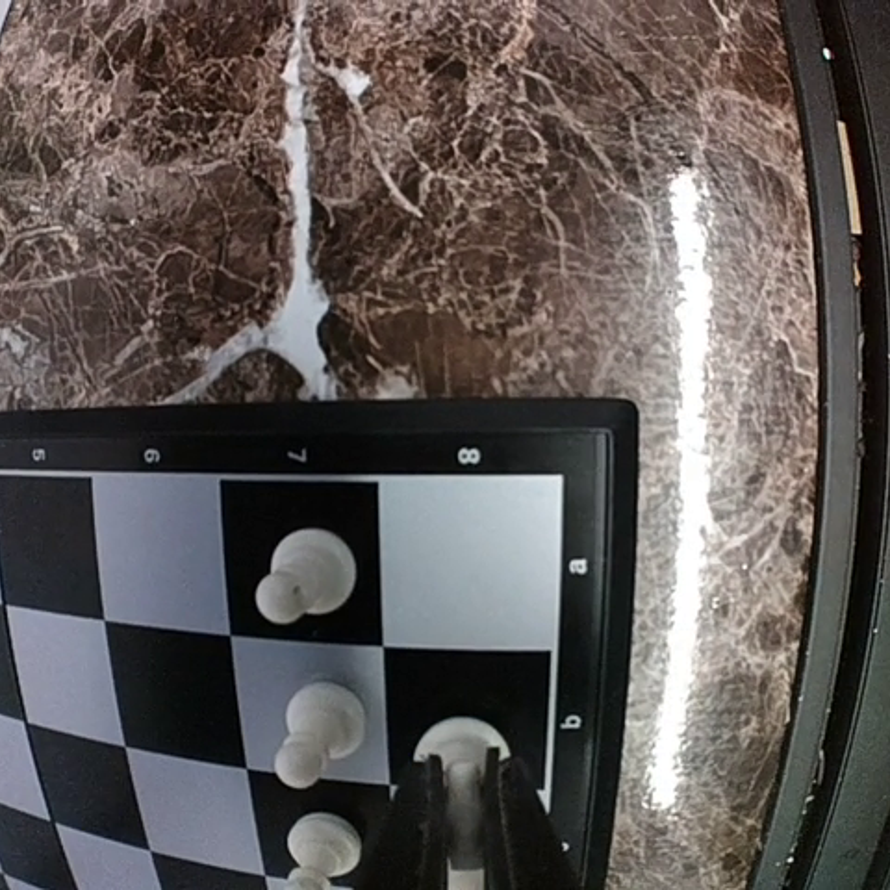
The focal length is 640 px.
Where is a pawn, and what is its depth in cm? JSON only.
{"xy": [312, 566], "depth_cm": 10.7}
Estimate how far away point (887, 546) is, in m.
0.121
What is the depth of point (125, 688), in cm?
12.2
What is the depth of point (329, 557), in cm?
11.0
